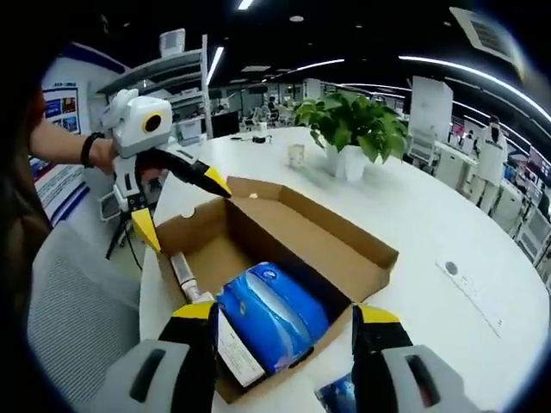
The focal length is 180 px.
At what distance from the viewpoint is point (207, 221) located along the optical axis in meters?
0.326

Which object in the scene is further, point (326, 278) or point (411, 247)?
point (411, 247)

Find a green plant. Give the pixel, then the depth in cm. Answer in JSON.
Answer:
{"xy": [353, 129], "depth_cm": 45.2}

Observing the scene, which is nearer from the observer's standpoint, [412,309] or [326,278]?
[326,278]

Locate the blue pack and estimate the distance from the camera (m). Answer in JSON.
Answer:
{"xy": [271, 314], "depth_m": 0.179}

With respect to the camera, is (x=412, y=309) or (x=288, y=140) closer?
(x=412, y=309)

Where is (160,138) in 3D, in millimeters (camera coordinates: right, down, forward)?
(-160, -108, 176)

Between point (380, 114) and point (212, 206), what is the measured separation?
1.732ft

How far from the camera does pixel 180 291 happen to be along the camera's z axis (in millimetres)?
234

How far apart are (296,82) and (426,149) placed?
516.5cm

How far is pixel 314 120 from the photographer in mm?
506

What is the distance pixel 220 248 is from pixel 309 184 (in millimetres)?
346

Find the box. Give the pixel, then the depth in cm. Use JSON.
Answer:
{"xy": [284, 258], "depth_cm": 23.7}

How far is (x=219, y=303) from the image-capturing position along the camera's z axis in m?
0.210

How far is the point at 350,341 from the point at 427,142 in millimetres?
3283

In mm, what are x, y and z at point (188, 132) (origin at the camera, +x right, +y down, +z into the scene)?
(-1143, -1066, 1744)

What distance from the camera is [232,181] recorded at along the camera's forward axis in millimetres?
341

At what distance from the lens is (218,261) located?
0.312 m

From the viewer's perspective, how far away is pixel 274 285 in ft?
0.698

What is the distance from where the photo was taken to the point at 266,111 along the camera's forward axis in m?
5.322
